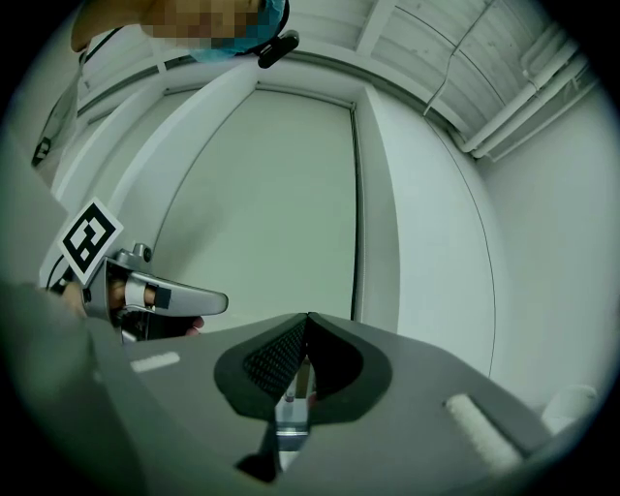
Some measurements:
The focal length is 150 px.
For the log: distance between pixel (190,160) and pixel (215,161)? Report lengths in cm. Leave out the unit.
10.6

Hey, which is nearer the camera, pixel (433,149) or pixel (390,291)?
pixel (390,291)

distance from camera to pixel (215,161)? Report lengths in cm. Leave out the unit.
50.8

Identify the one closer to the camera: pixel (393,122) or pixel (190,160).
pixel (190,160)

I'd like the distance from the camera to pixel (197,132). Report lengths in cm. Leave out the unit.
41.8

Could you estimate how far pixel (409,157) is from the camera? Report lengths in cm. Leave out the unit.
49.7

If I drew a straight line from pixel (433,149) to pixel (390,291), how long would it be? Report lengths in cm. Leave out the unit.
87.5

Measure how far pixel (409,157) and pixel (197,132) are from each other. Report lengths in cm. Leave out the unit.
89.0

